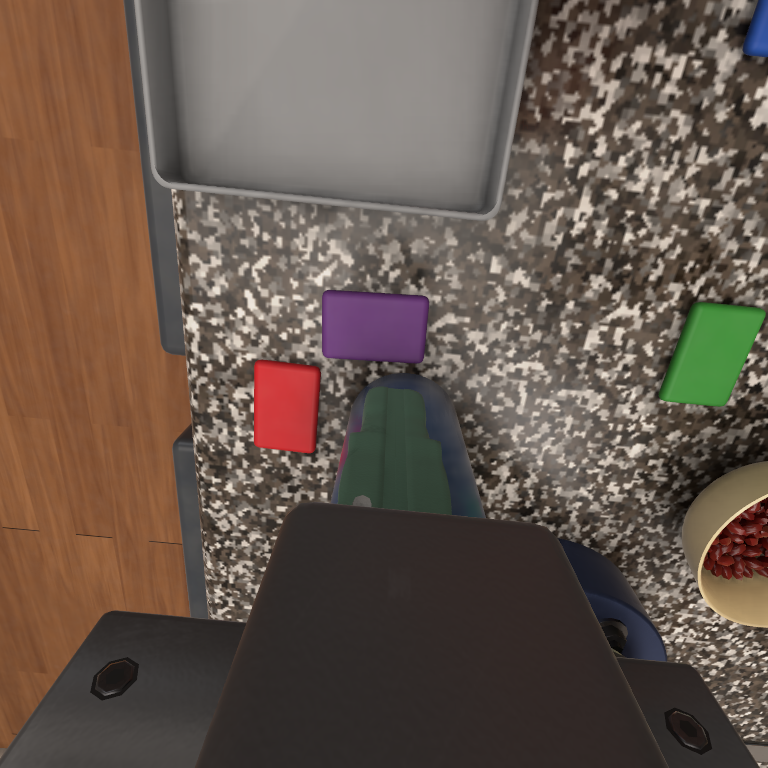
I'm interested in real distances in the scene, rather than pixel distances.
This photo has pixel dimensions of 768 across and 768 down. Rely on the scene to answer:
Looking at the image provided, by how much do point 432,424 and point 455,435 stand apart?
15mm

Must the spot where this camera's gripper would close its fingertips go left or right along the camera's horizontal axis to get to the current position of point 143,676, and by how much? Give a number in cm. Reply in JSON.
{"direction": "left", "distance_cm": 3.2}

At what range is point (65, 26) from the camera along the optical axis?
0.975m

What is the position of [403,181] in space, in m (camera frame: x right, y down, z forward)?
(0.010, -0.102, 0.219)

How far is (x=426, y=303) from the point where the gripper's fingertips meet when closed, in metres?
0.091

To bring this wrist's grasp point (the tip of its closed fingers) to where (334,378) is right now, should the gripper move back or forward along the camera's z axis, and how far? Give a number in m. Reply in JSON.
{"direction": "forward", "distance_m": 0.097}

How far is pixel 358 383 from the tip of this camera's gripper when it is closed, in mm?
100

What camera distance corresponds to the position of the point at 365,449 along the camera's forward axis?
121mm

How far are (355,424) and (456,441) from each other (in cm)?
5.3

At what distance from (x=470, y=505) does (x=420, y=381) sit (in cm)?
10.4

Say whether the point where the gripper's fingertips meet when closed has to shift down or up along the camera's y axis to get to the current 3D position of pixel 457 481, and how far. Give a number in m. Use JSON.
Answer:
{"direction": "down", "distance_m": 0.029}

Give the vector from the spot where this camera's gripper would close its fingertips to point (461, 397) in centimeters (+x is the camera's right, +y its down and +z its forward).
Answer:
(4.4, -0.1, 9.9)

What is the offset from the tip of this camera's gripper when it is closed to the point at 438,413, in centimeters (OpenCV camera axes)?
(2.4, 0.6, 5.4)

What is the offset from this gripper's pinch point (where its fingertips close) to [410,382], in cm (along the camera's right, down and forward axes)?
(1.2, -1.0, 8.1)

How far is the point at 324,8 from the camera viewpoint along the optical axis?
19.3cm

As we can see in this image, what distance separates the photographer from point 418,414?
5.74 inches

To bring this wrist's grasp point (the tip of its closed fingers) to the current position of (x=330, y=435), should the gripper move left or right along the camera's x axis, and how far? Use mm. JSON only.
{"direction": "left", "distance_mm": 38}

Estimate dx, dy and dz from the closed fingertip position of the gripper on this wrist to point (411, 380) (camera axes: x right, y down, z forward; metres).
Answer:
(0.012, -0.011, 0.084)

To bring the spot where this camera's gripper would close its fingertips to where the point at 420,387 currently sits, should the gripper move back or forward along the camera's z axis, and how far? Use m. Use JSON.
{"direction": "forward", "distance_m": 0.077}

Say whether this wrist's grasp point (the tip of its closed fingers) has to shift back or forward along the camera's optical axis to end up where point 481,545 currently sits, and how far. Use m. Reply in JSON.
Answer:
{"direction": "back", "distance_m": 0.123}
